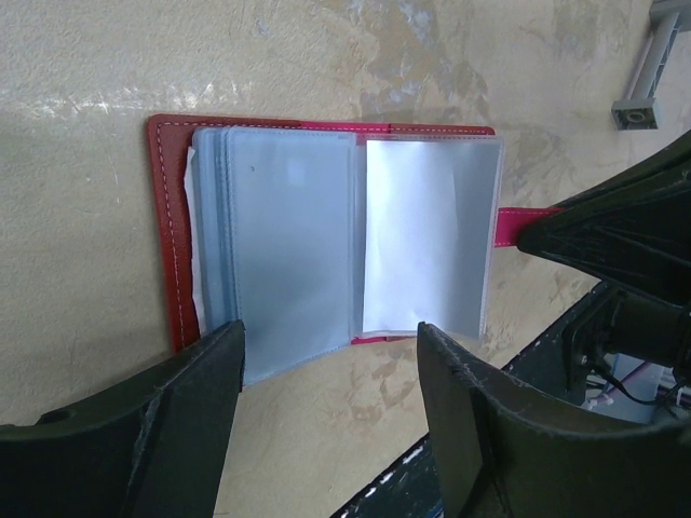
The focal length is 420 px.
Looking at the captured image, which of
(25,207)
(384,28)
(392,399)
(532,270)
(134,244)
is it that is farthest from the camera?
(532,270)

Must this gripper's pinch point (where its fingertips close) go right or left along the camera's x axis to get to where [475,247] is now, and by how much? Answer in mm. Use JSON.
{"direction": "right", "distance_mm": 65}

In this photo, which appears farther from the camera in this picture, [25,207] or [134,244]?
[134,244]

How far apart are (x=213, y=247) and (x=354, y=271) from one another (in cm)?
6.4

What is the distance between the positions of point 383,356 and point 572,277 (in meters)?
0.243

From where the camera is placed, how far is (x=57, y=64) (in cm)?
11.5

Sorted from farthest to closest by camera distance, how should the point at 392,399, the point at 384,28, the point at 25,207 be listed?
the point at 392,399 > the point at 384,28 > the point at 25,207

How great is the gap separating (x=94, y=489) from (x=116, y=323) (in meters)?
0.088

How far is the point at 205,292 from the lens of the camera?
0.487 ft

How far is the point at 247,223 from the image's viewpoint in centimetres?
14.7

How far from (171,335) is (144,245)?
0.034 m

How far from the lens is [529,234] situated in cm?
21.3

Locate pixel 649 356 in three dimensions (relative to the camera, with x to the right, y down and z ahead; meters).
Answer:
(0.289, 0.091, 0.404)

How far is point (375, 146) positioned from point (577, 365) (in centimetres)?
34.0

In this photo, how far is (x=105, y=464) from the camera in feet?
0.207

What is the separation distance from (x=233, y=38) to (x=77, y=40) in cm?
4.8

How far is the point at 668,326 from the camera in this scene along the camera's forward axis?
390 mm

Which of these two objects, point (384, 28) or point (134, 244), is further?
point (384, 28)

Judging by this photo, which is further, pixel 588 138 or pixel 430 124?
pixel 588 138

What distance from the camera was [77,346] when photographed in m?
0.132

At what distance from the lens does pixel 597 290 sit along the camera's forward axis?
42.7cm

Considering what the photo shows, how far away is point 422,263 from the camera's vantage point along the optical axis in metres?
0.199

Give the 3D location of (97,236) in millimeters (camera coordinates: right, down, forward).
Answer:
(-79, -8, 130)

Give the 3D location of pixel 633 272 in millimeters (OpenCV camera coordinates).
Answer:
(135, 5, 201)

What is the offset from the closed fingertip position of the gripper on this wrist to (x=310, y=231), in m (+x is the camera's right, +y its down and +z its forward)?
(-0.008, -0.037, 0.017)

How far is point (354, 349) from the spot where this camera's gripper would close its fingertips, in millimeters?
69

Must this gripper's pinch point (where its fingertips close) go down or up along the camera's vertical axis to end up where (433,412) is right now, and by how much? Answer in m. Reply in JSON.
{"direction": "down", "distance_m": 0.019}
